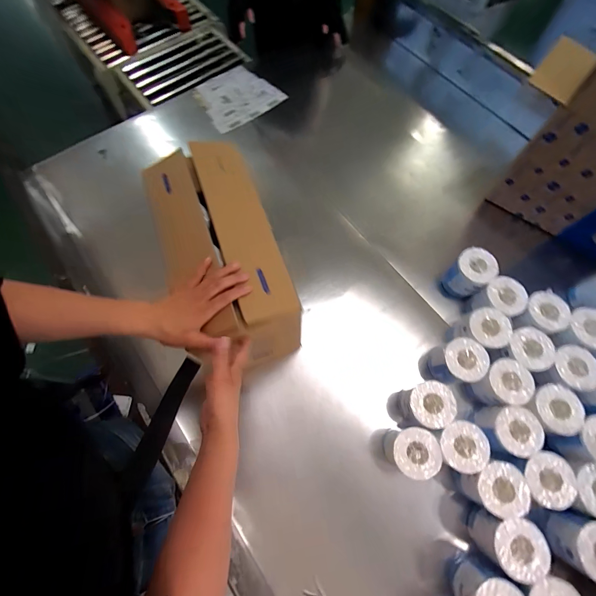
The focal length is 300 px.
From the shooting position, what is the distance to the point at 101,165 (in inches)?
45.10

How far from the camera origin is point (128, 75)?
1.61 metres

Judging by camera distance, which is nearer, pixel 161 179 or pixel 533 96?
pixel 161 179

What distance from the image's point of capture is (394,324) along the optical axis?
0.96 metres

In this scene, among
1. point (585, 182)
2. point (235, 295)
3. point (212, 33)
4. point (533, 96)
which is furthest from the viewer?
point (212, 33)

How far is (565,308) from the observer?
736 millimetres

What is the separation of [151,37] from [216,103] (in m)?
1.02

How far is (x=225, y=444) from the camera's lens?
38.6 centimetres

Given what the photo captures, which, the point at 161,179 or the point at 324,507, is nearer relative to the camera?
the point at 161,179

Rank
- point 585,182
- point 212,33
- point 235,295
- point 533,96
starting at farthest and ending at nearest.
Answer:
1. point 212,33
2. point 533,96
3. point 585,182
4. point 235,295

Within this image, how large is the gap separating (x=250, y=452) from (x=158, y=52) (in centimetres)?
209.8

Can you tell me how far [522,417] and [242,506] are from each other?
0.67m

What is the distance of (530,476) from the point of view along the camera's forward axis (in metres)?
0.61

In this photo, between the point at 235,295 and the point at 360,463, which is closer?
the point at 235,295

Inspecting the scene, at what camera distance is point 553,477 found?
619mm

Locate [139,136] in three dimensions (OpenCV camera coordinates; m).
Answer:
(-0.618, -0.632, 1.176)

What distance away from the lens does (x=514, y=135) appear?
1202 mm

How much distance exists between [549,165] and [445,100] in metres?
0.60

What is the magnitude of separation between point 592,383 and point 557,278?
477 mm

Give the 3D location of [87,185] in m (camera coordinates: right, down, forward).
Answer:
(-0.845, -0.452, 1.205)

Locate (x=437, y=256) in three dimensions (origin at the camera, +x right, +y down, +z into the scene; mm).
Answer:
(521, -156, 1122)

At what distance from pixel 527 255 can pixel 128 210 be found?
1.58 meters

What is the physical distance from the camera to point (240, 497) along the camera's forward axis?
0.73m
